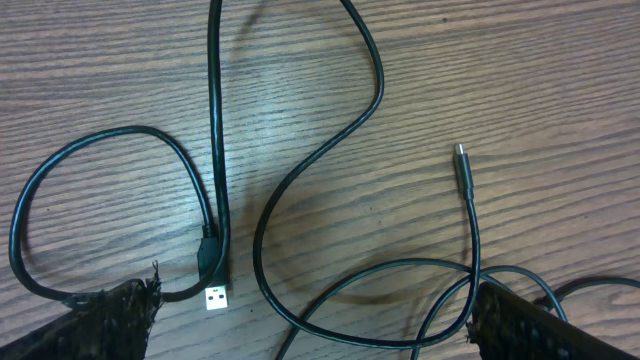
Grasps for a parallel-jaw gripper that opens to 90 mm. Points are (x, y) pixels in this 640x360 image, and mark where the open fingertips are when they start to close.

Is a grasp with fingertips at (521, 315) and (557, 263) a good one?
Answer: Yes

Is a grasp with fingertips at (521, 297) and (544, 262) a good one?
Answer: Yes

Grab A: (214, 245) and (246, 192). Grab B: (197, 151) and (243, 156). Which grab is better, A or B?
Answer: B

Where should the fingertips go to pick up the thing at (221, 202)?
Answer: [[200, 190], [253, 191]]

